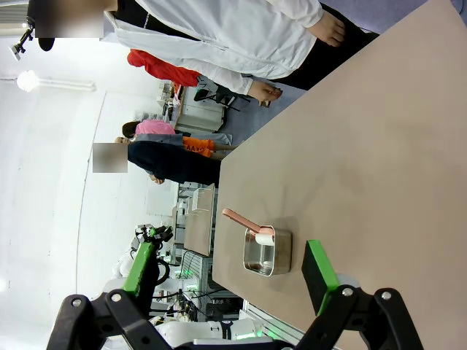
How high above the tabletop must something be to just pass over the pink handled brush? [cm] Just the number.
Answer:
15.5
